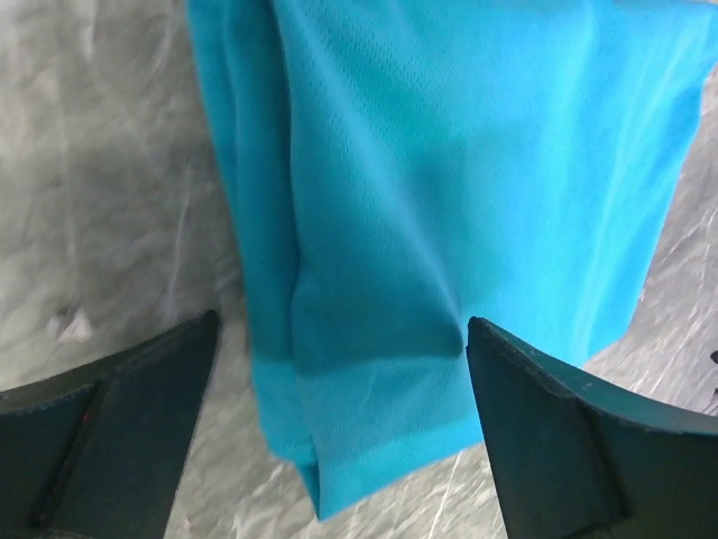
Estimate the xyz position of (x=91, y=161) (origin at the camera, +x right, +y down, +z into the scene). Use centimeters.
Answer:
(-7.1, -3.0, 11.6)

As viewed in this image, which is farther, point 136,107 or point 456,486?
point 456,486

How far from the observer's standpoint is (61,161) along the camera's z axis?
113 millimetres

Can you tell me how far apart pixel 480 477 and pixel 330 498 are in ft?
0.578

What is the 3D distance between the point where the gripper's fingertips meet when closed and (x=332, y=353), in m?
0.011

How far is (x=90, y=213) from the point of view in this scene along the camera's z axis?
0.121 metres

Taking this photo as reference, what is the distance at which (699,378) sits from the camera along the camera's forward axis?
1.662 feet

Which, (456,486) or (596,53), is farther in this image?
(456,486)

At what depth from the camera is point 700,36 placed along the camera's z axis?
0.636ft

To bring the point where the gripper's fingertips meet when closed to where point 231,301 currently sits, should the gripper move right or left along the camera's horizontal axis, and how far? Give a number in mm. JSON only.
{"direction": "left", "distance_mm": 38}

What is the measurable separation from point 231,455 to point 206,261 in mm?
87

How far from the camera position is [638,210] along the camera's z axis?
225 millimetres

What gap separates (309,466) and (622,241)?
0.191m

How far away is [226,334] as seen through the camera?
158mm

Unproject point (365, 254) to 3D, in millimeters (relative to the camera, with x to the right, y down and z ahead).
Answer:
(2, -5, 133)

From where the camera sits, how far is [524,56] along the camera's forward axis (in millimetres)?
142

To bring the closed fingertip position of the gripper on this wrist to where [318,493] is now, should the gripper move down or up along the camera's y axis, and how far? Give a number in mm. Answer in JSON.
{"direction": "down", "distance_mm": 69}

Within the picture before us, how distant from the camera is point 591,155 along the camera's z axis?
181mm

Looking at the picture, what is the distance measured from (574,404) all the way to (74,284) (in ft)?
0.429

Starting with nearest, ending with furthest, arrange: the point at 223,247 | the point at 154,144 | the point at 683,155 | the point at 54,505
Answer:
the point at 54,505
the point at 154,144
the point at 223,247
the point at 683,155

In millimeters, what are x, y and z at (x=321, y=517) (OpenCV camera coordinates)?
(-15, 99, 176)

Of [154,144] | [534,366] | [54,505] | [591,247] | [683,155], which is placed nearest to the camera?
[54,505]

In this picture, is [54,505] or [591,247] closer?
[54,505]

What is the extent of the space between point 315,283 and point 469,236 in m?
0.060

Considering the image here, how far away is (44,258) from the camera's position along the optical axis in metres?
0.119

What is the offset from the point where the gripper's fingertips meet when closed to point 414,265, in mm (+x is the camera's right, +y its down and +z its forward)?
(25, -20, -5)

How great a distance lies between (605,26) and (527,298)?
0.106 metres
